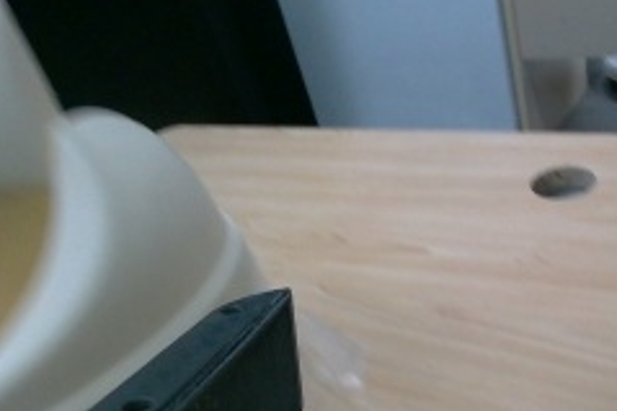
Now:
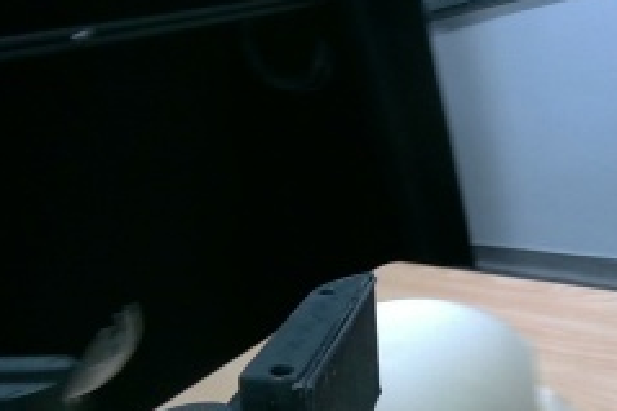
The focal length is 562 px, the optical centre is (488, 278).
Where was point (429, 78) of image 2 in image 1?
out of view
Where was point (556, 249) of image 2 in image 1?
hidden
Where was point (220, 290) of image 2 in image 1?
out of view
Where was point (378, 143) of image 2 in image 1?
[187, 11]
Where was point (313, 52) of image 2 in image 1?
out of view
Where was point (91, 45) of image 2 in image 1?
out of view
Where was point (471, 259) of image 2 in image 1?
hidden
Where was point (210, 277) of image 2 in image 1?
out of view
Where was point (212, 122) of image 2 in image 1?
out of view
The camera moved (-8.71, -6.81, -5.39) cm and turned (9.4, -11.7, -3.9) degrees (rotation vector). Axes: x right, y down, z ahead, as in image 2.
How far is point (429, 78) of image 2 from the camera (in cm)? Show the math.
Same point in image 1: out of view, so can't triangulate
Depth by eye ~ 170.4 cm
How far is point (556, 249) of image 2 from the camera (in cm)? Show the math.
Same point in image 1: hidden, so can't triangulate
Depth by eye ~ 190.4 cm
